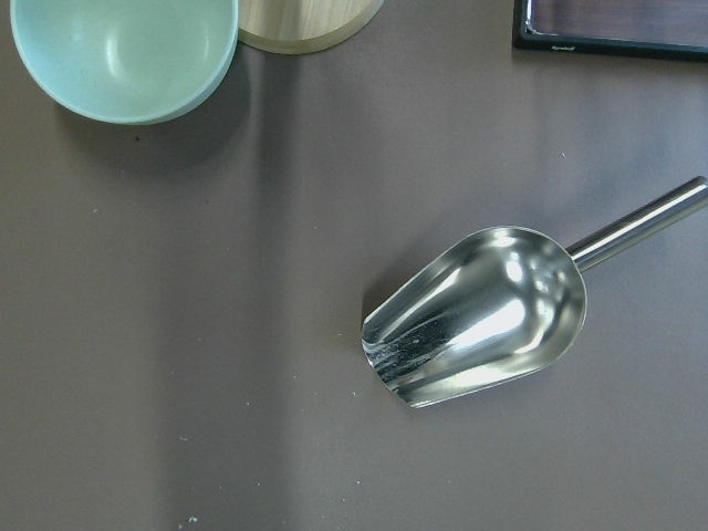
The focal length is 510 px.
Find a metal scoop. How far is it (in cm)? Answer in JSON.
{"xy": [492, 310], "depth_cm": 33.5}
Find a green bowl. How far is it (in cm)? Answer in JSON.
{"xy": [122, 61], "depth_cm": 34.6}
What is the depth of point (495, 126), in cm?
36.2
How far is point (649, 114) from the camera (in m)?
0.364
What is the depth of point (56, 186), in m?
0.356
